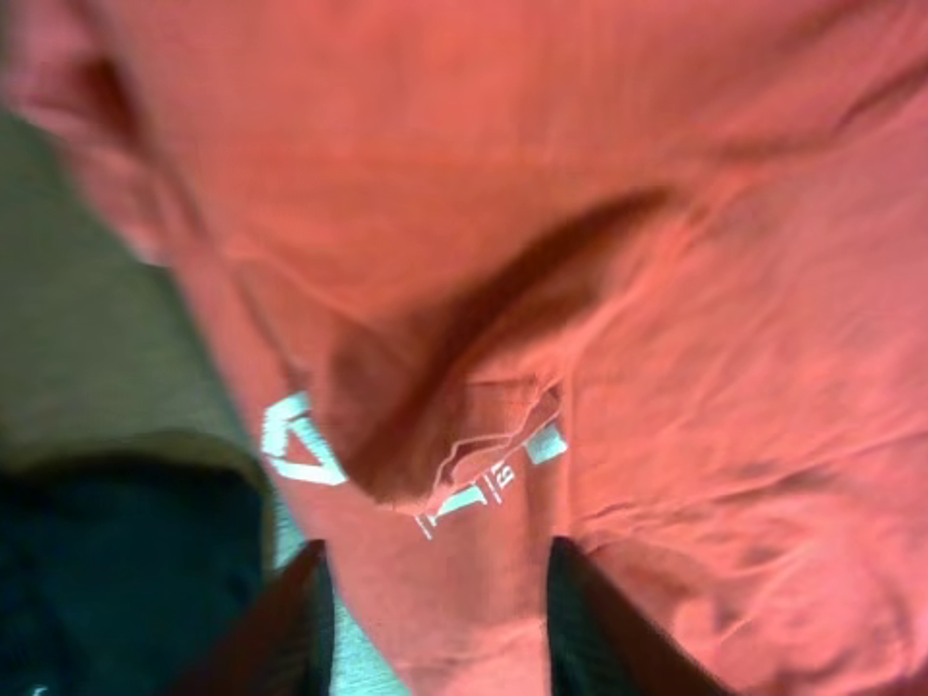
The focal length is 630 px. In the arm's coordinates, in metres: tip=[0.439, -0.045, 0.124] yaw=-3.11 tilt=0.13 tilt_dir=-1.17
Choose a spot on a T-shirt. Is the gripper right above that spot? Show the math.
T-shirt: pixel (611, 254)
Where the gripper would land: (460, 325)
Gap right in the image: about 0.050 m
Gap up in the image: about 0.025 m
Image right, in the arm's axes = (cos(yaw), sin(yaw)) = (cos(-3.11), sin(-3.11)) = (-1.000, -0.032)
Image up, in the arm's axes = (-sin(yaw), cos(yaw)) = (0.032, -1.000)
Move = gap right * image right + gap up * image up = 0.050 * (-1.000, -0.032) + 0.025 * (0.032, -1.000) = (-0.049, -0.027) m
New position = tip + move = (0.439, -0.045) + (-0.049, -0.027) = (0.390, -0.072) m
Distance to move = sqrt((-0.049)^2 + (-0.027)^2) = 0.056 m
Lined up (within 0.02 m)? 0.056 >= 0.02, so no
